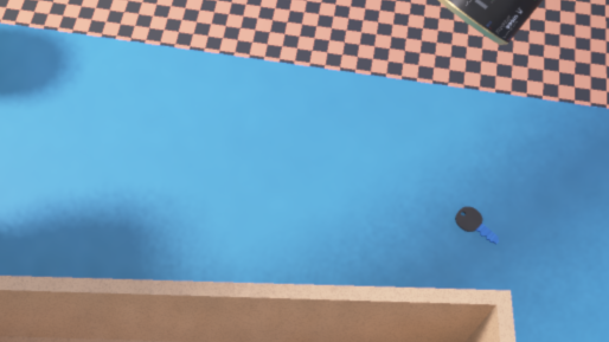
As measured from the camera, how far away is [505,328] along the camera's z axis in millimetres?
467

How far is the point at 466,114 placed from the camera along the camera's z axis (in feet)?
2.214

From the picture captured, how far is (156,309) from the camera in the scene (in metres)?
0.499

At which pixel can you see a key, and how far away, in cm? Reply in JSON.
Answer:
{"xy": [474, 223], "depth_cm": 62.5}

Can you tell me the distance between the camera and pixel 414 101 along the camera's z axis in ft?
2.230

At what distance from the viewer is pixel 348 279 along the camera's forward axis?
0.603 metres

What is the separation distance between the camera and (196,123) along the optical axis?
66.4 cm
